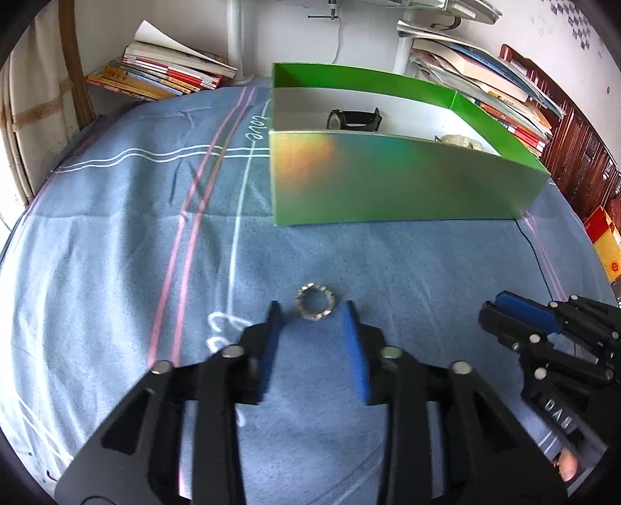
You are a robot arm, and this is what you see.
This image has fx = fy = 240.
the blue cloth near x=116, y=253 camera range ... 13.9 cm
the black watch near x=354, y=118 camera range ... 24.4 cm
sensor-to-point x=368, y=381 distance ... 6.8 cm
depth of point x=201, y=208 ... 17.4 cm
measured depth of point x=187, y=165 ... 20.7 cm
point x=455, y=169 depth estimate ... 13.6 cm
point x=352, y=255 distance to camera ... 15.8 cm
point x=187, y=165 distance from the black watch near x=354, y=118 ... 19.0 cm
